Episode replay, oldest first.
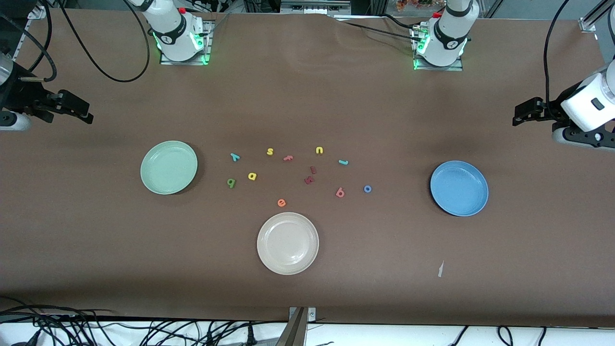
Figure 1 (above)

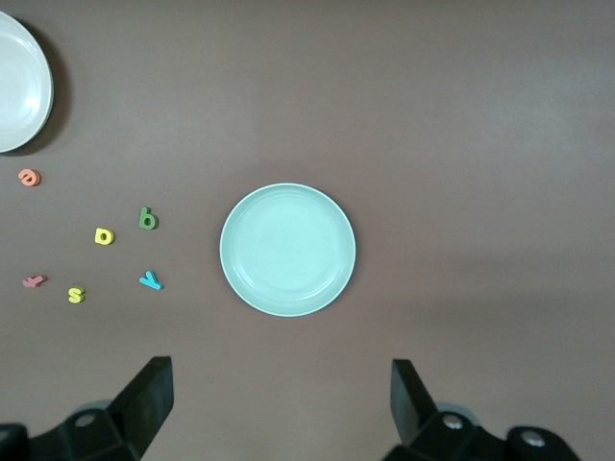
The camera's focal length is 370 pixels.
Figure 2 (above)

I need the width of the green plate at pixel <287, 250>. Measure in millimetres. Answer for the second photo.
199
